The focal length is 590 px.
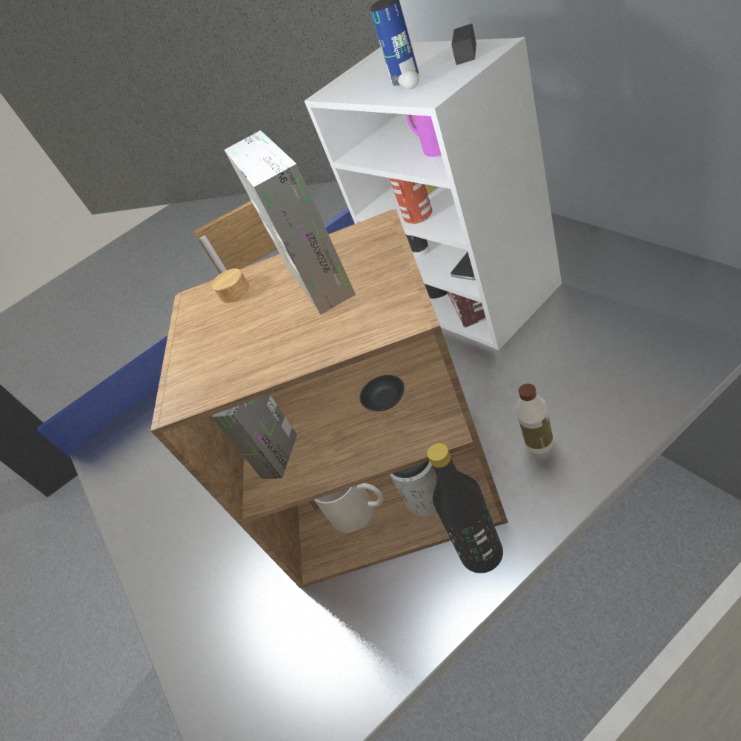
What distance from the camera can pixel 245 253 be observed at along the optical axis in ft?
8.310

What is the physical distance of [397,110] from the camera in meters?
1.044

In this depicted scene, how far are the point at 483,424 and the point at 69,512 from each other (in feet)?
7.669

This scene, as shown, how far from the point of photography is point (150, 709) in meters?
1.975

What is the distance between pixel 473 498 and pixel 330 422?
28.0 cm

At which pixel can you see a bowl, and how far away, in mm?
(381, 393), 1023 mm

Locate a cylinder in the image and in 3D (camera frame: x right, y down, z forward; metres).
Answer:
[230,285], at (-0.217, -0.132, 0.921)

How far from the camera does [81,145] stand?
4.897m

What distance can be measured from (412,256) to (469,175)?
0.323m

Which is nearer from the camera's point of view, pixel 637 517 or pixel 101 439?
pixel 101 439

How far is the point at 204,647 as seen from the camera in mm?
1086

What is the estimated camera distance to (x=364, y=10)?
3323 millimetres

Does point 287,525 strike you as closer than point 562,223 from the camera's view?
Yes

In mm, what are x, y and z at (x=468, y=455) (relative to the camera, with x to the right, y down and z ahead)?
(194, 167, 1170)

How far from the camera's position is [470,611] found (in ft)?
3.180

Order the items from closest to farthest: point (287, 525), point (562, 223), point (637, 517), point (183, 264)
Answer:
point (287, 525) → point (562, 223) → point (637, 517) → point (183, 264)

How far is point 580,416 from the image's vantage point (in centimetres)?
115.7

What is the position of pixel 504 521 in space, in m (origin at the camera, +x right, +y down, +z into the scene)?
(0.237, 0.267, 1.050)

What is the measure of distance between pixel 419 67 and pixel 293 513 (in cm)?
90.2
